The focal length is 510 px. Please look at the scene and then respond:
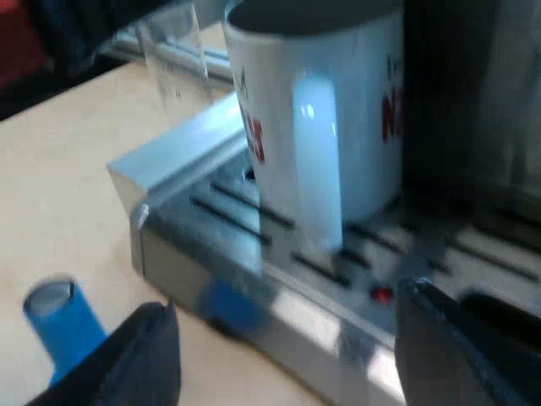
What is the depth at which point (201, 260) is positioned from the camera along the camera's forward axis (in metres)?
0.26

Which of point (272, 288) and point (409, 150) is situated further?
point (409, 150)

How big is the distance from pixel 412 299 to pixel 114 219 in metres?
0.32

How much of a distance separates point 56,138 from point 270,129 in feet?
1.17

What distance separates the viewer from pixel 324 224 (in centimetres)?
20.3

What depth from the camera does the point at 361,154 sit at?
0.788 feet

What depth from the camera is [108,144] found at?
0.49 m

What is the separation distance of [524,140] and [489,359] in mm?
182

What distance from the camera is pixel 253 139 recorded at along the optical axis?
0.814 ft

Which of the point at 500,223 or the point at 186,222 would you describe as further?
the point at 186,222

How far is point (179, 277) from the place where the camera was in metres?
0.28

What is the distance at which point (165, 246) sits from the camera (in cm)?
28.0

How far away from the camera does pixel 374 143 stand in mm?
241

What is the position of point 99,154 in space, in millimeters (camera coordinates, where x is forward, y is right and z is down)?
(475, -164, -53)

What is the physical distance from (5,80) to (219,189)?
173mm

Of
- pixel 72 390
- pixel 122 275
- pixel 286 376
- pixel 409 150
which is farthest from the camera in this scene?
pixel 122 275

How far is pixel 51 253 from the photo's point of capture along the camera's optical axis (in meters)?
0.37

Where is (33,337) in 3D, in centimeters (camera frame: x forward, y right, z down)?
(30.9, -14.5, 7.4)

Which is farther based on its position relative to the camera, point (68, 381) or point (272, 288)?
point (272, 288)

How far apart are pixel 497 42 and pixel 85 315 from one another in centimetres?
21.8

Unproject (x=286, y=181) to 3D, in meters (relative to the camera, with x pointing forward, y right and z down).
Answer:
(0.248, 0.004, -0.015)

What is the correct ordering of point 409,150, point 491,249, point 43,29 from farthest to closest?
point 409,150
point 491,249
point 43,29
